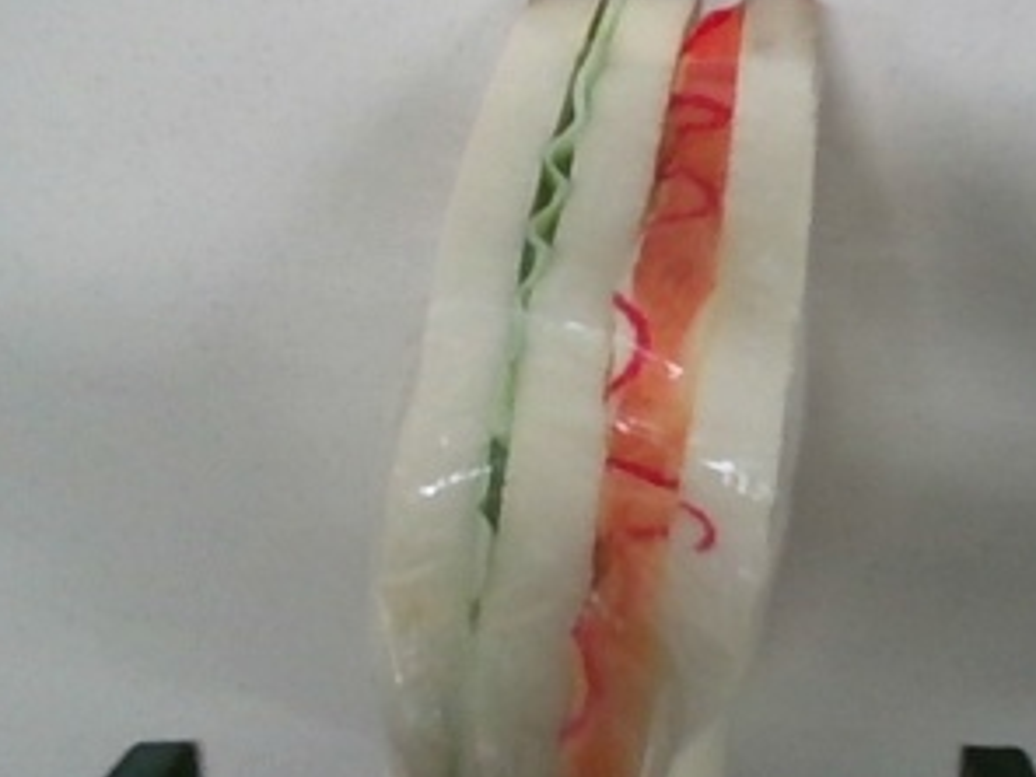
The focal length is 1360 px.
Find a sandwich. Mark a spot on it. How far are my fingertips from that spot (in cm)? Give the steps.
Where the fingertips would meet: at (591, 771), depth ≈ 16.3 cm
Sandwich: at (586, 530), depth ≈ 14.9 cm
Ahead = object depth − fingertip depth = 14.9 − 16.3 = -1.4 cm
Right of the fingertips ≈ 0.1 cm
Down from the fingertips ≈ -3.1 cm
Total distance = √(ahead² + right² + down²) = √((-1.4)² + 0.1² + (-3.1)²) = 3.4 cm
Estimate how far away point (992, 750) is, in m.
0.14
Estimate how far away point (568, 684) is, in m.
0.15
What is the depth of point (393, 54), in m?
0.22
